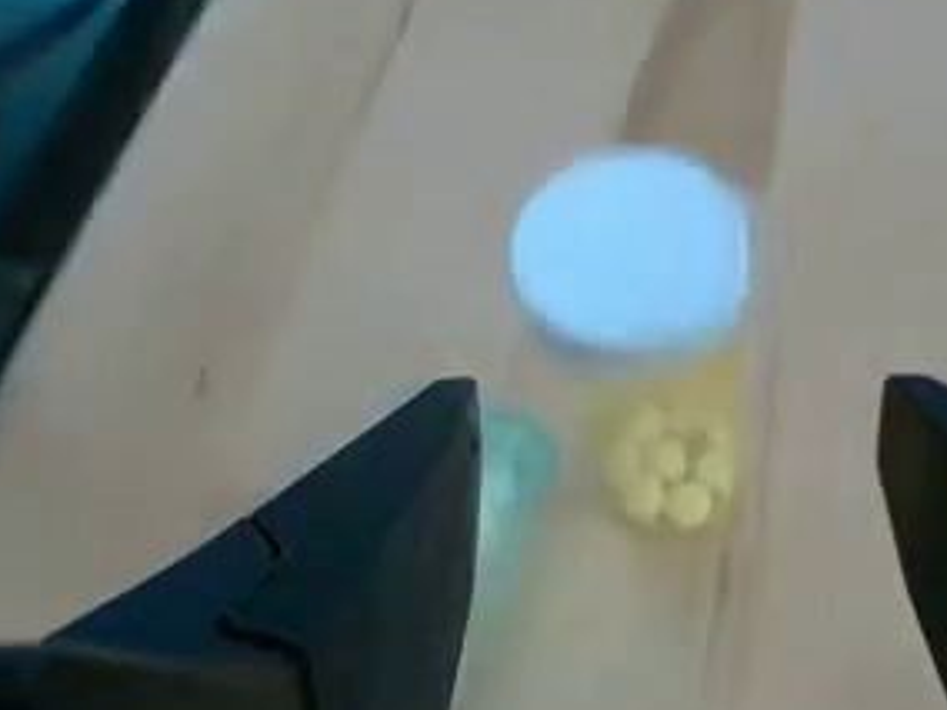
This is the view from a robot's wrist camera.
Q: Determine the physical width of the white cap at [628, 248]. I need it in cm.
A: about 2.6 cm
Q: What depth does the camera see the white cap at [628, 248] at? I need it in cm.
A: about 12.0 cm
